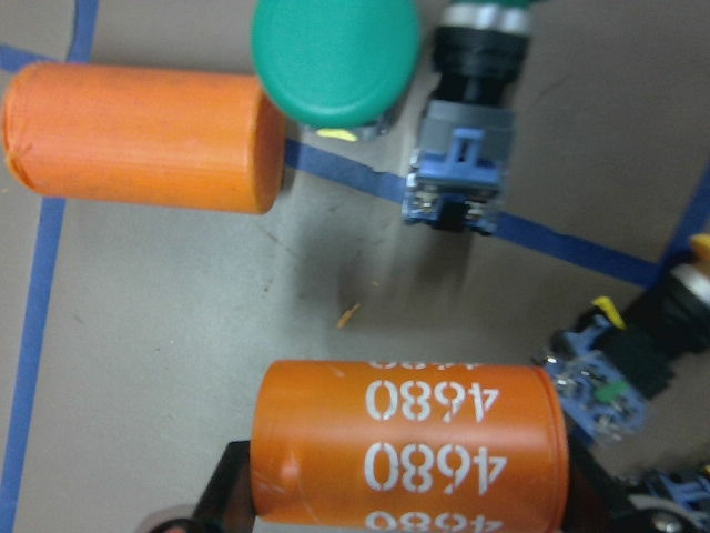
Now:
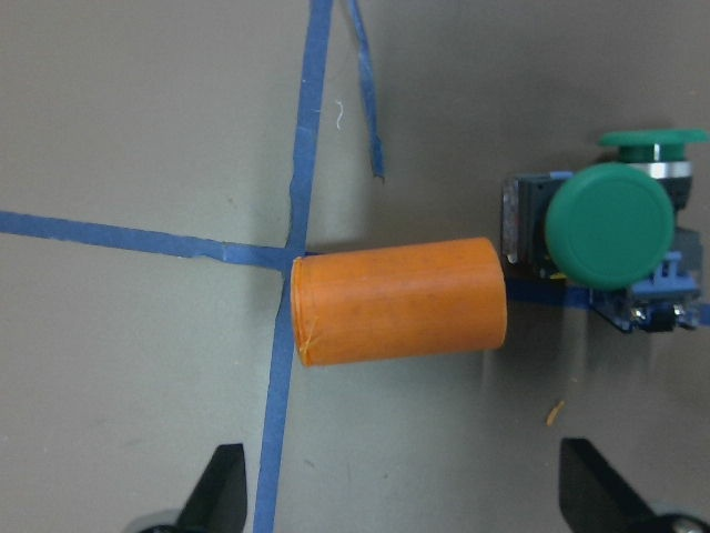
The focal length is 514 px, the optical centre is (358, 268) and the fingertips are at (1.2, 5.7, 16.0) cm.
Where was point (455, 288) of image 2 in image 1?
[194, 118]
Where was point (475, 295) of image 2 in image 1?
[216, 131]
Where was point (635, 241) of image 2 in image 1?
[351, 57]
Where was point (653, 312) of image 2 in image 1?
[444, 205]
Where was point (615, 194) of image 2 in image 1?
out of view
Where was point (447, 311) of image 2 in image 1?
[181, 145]
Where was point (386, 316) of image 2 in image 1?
[107, 137]
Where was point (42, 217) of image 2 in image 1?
out of view
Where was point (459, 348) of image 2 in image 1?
[206, 202]
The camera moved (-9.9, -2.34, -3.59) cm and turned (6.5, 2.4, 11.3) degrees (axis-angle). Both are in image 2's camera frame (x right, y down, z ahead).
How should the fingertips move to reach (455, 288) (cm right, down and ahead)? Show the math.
In image 1: (194, 118)
Lens distortion: small
With the camera's turn undone = (194, 118) rotated by (-6.5, -2.4, -11.3) degrees = (154, 214)
Parallax in x = 154 − 455 = -301 px
Pixels from centre = 154 − 358 = -204 px
Depth = (focal length × move right − pixels from centre × move ahead) ÷ parallax = (514 × (-9.9) − (-204) × (-3.59)) ÷ (-301) = (-5088.6 − 732.36) ÷ (-301) = -5820.96 ÷ (-301) = 19.3 cm
Right of the camera = (x − centre x) × depth ÷ focal length = (455 − 358) × 19.3 ÷ 514 = 3.6 cm
Down from the camera = (y − centre y) × depth ÷ focal length = (288 − 268) × 19.3 ÷ 514 = 0.8 cm
Offset = (right, down, depth) − fingertips = (3.6, 0.8, 19.3) − (1.2, 5.7, 16.0) = (2.4, -4.9, 3.3) cm
Between the fingers? no
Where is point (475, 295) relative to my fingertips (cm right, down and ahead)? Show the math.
In image 1: (216, 131)
Lens distortion: small
With the camera's turn undone = (216, 131) rotated by (-6.5, -2.4, -11.3) degrees = (177, 222)
Parallax in x = 177 − 475 = -298 px
Pixels from centre = 177 − 358 = -181 px
Depth = (focal length × move right − pixels from centre × move ahead) ÷ parallax = (514 × (-9.9) − (-181) × (-3.59)) ÷ (-298) = (-5088.6 − 649.79) ÷ (-298) = -5738.39 ÷ (-298) = 19.3 cm
Right of the camera = (x − centre x) × depth ÷ focal length = (475 − 358) × 19.3 ÷ 514 = 4.4 cm
Down from the camera = (y − centre y) × depth ÷ focal length = (295 − 268) × 19.3 ÷ 514 = 1.0 cm
Offset = (right, down, depth) − fingertips = (4.4, 1.0, 19.3) − (1.2, 5.7, 16.0) = (3.2, -4.7, 3.3) cm
Between the fingers? no
